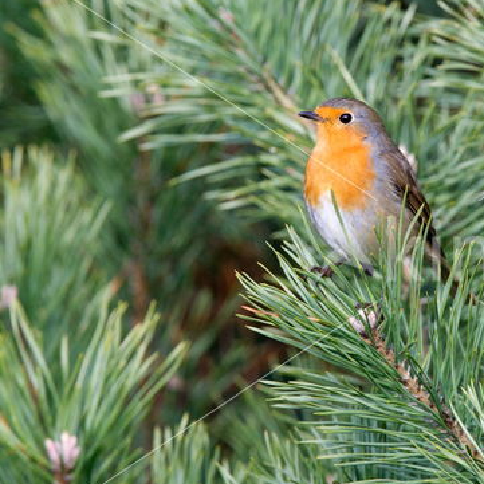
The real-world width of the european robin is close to 6.9 cm.
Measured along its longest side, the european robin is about 13.2 cm.
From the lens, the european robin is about 97.1 cm away.
